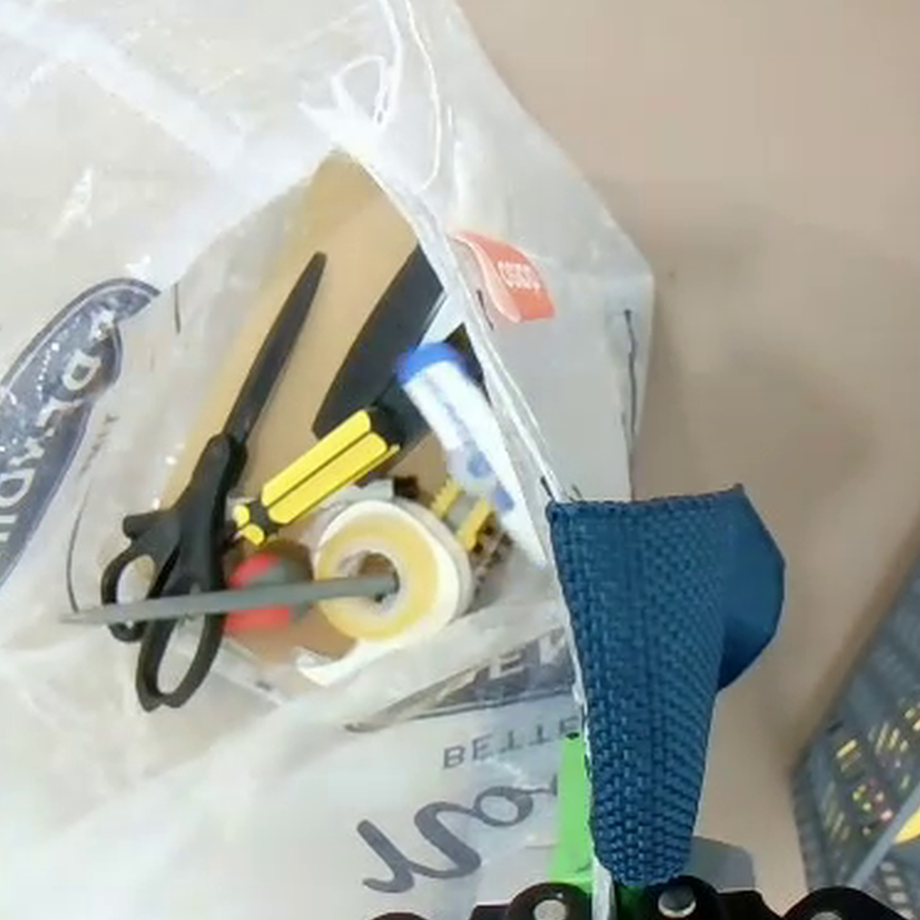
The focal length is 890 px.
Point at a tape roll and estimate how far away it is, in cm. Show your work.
Location: (403, 533)
Edge pixels: (393, 501), (393, 642)
Span in the image = 642 − 501 = 141 px
Physical span ≈ 5.4 cm
Distance from the camera = focal length × physical span ÷ span in the image = 890 × 5.4 ÷ 141 = 34.1 cm
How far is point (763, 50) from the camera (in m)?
0.313
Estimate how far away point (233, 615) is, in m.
0.349
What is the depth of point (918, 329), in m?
0.333
